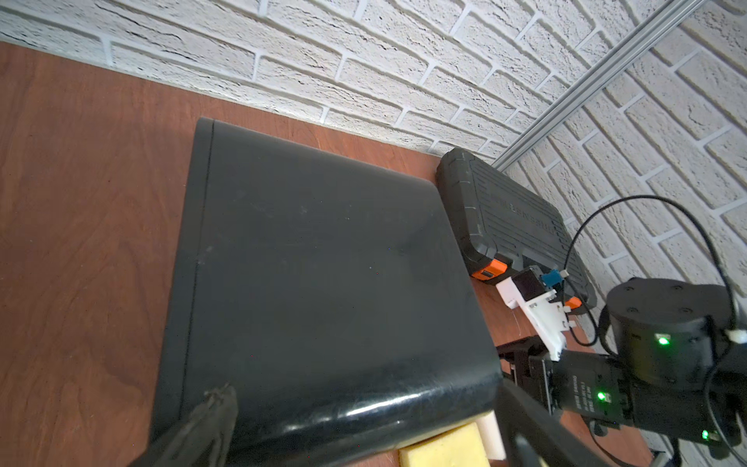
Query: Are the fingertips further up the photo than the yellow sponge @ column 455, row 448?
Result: Yes.
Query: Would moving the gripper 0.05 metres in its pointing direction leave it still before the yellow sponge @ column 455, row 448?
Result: Yes.
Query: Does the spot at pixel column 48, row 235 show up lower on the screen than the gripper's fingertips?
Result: No.
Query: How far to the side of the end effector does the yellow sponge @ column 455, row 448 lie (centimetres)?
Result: Right by 10.3 centimetres.
